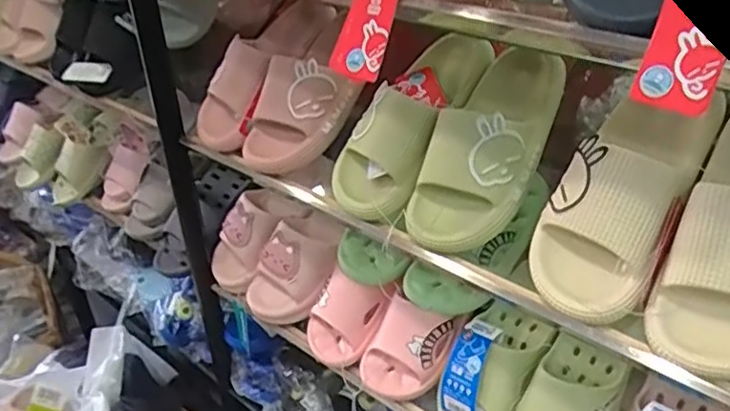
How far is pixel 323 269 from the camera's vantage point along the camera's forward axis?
3.058ft

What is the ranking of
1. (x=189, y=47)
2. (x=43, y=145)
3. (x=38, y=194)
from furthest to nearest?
(x=38, y=194), (x=43, y=145), (x=189, y=47)

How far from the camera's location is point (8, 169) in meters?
1.620

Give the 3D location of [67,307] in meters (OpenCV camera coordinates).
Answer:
(-0.966, 0.330, 2.094)

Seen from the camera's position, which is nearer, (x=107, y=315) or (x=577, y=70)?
(x=577, y=70)

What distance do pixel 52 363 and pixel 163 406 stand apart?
246 millimetres

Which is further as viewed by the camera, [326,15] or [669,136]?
[326,15]

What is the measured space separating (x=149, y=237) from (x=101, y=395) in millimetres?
295

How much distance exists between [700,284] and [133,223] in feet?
3.171

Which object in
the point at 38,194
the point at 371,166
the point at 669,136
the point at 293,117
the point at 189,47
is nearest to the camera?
the point at 669,136

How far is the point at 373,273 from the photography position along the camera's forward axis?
2.840 ft

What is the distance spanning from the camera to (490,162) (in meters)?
0.640

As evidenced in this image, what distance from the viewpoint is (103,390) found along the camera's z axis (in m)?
1.201

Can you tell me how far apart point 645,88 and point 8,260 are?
1.813 metres

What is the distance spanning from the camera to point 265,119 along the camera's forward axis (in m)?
0.839

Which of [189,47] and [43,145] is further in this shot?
[43,145]

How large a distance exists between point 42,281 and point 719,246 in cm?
163.5

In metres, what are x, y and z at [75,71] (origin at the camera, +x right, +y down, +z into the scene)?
(-0.490, -0.227, 1.091)

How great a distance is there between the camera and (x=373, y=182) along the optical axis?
2.395 ft

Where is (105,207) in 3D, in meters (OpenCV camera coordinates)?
(-0.520, 0.005, 1.294)

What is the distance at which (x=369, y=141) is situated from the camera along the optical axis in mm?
729

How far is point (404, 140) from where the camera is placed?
27.77 inches

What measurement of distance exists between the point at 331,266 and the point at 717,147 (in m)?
0.520
